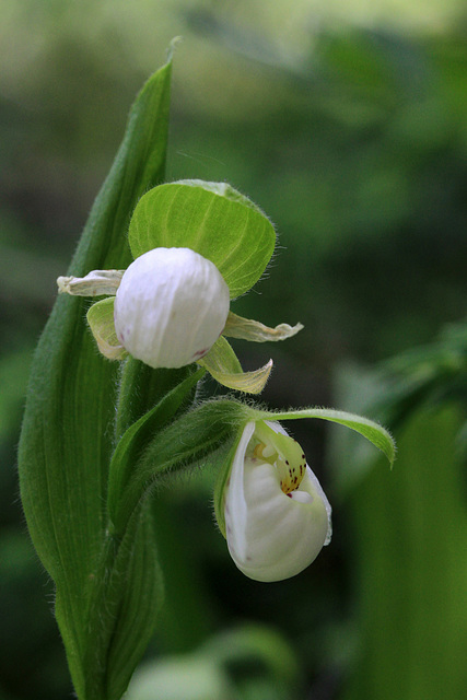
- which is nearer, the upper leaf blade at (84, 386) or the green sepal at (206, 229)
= green sepal
